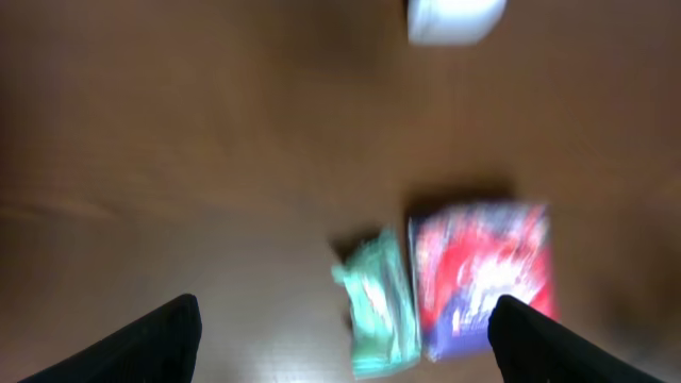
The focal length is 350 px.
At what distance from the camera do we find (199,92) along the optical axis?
12.65 inches

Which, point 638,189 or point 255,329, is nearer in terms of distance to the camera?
point 255,329

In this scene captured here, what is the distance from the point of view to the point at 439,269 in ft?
0.970

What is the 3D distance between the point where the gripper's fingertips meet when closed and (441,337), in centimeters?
24.1

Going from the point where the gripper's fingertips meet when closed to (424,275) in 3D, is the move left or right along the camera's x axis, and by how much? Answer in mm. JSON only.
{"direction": "right", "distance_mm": 71}

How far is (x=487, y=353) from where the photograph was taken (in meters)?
0.366

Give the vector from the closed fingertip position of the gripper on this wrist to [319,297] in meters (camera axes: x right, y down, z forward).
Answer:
(-0.021, 0.069, 0.242)

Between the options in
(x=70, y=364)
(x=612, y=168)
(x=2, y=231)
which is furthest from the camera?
(x=612, y=168)

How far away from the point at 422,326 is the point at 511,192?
0.177m

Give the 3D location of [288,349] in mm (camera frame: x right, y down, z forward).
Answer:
(-51, 152, 331)

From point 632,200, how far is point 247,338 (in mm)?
456

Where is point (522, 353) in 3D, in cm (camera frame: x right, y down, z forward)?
(4.2, 3.8, 7.9)

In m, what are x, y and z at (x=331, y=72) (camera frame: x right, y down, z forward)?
(-0.011, -0.118, 0.343)

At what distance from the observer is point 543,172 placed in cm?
38.1

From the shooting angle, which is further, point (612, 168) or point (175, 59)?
point (612, 168)

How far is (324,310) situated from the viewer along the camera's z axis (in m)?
0.338

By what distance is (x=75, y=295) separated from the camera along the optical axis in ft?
0.985

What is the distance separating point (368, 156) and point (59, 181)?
0.280m

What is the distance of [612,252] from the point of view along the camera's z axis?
395mm

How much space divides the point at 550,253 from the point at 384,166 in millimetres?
213

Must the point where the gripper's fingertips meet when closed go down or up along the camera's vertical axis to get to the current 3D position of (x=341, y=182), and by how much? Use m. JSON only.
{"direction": "up", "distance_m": 0.043}

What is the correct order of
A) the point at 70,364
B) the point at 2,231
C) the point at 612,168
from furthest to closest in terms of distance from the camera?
the point at 612,168, the point at 2,231, the point at 70,364

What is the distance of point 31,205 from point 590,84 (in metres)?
0.580

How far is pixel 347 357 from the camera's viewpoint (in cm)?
34.1

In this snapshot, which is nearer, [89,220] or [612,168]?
[89,220]

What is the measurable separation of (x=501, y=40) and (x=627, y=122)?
0.183 metres

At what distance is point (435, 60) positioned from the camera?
362 mm
